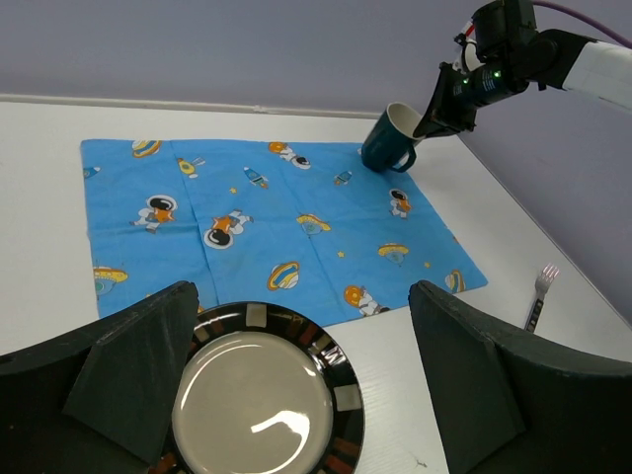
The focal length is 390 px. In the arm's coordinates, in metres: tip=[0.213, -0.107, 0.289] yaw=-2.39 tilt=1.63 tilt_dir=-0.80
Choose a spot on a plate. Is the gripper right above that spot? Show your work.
Plate: at (269, 400)
Where the gripper would land: (217, 459)
Offset right in the image ≈ 0.043 m
Offset up in the image ≈ 0.059 m
Image right, in the arm's axes = (cos(yaw), sin(yaw)) = (cos(-2.39), sin(-2.39)) = (-0.731, -0.683)
Image up, in the arm's axes = (-sin(yaw), cos(yaw)) = (0.683, -0.731)
Move = offset right · image right + offset up · image up = 0.043 · (-0.731, -0.683) + 0.059 · (0.683, -0.731) = (0.009, -0.072) m
New position = tip + move = (0.213, -0.107) + (0.009, -0.072) = (0.222, -0.179) m
Length of the move = √(0.009² + (-0.072)²) = 0.073 m
Lined up (within 0.02 m)? 0.073 ≥ 0.02, so no
